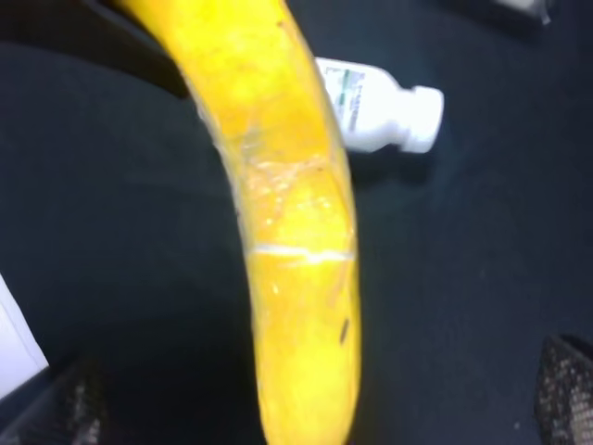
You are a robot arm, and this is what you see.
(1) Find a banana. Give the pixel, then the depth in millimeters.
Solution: column 296, row 231, 152 mm
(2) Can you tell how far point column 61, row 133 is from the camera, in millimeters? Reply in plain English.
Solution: Estimated at 402 mm.
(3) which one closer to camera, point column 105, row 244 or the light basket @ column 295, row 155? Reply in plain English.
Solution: This photo doesn't show any light basket.
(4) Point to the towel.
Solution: I can't find the towel in this picture.
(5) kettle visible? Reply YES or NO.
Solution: NO
